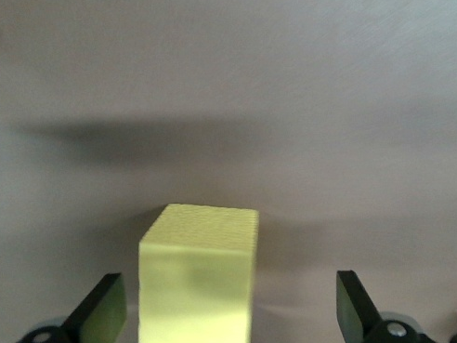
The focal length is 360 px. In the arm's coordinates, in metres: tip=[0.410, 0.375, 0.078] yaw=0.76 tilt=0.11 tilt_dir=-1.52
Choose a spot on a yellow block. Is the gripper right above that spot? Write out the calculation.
Yellow block: pixel (200, 278)
Where the gripper would land: (232, 272)
Offset right in the picture ≈ -0.015 m
Offset up in the picture ≈ -0.003 m
Picture right, in the arm's axes = (cos(yaw), sin(yaw)) = (cos(0.76), sin(0.76)) = (0.725, 0.689)
Picture up, in the arm's axes = (-sin(yaw), cos(yaw)) = (-0.689, 0.725)
Move = offset right · picture right + offset up · picture up = -0.015 · (0.725, 0.689) + (-0.003) · (-0.689, 0.725) = (-0.009, -0.013) m
Goal = tip + move = (0.410, 0.375) + (-0.009, -0.013) = (0.401, 0.362) m
Distance to move = √((-0.009)² + (-0.013)²) = 0.016 m
Lined up (within 0.02 m)? 0.016 < 0.02, so yes
